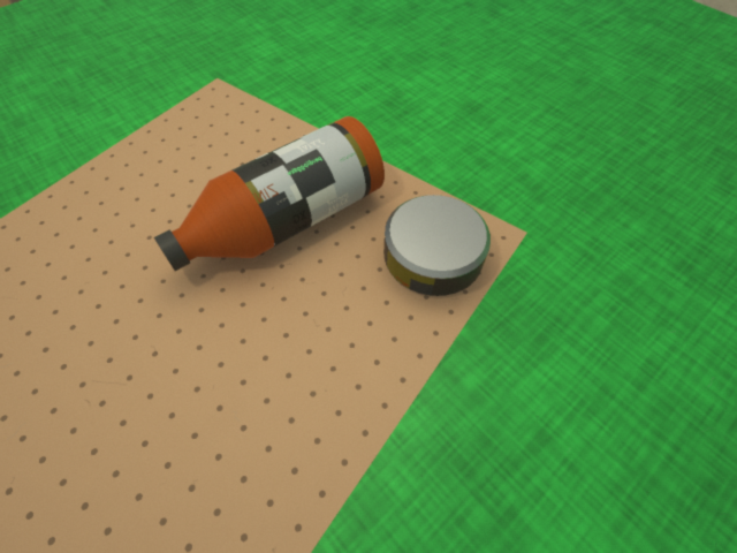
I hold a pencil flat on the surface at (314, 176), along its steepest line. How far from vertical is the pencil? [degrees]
around 49°

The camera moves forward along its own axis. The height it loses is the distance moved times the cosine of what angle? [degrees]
around 33°

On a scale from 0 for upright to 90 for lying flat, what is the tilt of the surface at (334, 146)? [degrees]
around 73°

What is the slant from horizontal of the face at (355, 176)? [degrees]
around 67°

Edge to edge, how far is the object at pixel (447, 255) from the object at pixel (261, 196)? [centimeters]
around 3.1 cm

